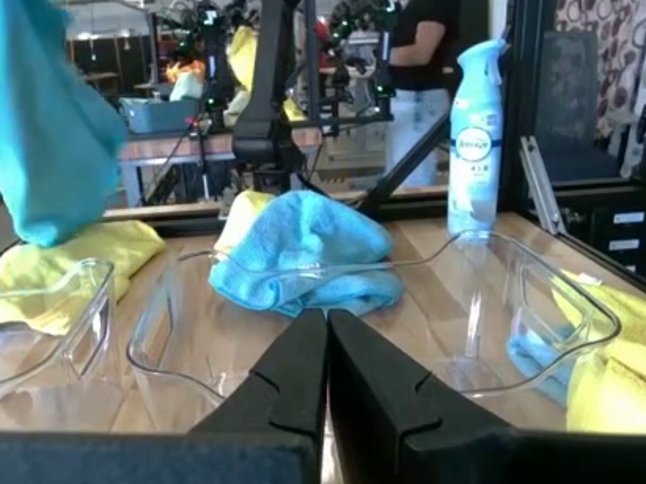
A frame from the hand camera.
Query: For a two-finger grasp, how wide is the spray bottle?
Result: 5.8 cm
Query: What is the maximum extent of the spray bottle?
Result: 23.1 cm
